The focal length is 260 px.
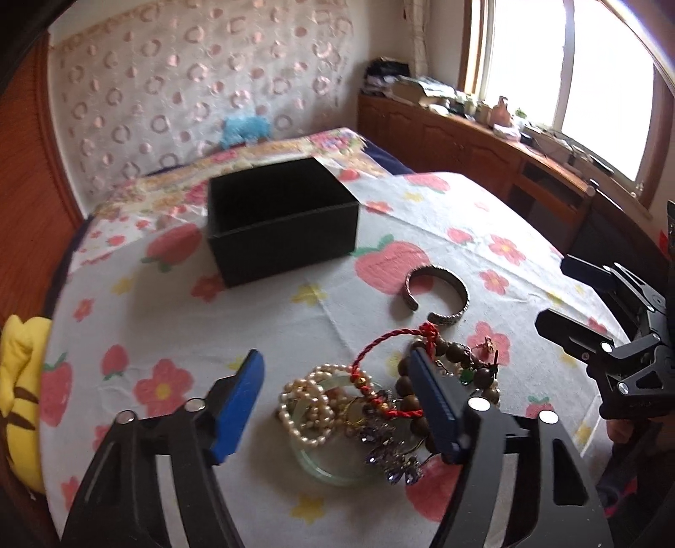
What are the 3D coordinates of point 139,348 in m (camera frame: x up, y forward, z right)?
(-0.052, 0.168, -0.168)

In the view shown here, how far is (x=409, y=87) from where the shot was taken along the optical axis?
1.313 metres

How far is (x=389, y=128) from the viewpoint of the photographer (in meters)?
1.673

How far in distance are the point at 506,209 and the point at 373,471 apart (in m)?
0.410

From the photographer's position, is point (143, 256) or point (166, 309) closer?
point (166, 309)

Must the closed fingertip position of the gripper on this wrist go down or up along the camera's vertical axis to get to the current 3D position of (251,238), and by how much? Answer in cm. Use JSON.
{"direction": "up", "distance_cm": 7.2}

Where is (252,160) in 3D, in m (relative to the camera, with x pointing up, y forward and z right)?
(0.605, 1.092, -0.405)

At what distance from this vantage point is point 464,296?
212 mm

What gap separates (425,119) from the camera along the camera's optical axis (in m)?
1.337

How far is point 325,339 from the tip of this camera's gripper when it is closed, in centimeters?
5.8

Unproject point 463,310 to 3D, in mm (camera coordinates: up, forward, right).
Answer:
(-19, 196, 104)

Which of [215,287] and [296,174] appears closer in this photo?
[215,287]

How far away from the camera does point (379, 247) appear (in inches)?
10.17

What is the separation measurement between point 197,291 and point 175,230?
0.405 feet

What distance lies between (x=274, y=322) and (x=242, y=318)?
2.6cm

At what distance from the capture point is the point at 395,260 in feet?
0.812

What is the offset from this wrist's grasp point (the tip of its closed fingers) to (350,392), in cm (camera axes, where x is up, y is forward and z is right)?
(-3.4, 3.0, 0.9)

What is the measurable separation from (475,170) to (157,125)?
6.925 ft

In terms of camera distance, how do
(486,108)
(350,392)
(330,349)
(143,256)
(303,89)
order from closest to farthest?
(350,392) < (330,349) < (143,256) < (486,108) < (303,89)

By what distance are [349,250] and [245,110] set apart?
6.452 feet

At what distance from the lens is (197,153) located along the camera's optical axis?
5.182 ft

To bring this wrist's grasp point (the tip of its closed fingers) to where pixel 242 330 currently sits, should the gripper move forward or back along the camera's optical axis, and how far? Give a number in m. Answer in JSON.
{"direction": "forward", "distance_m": 0.059}

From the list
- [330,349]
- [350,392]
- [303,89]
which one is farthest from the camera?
[303,89]

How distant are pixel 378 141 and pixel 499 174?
1.112m

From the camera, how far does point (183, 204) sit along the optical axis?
0.837 metres

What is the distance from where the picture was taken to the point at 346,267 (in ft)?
0.781
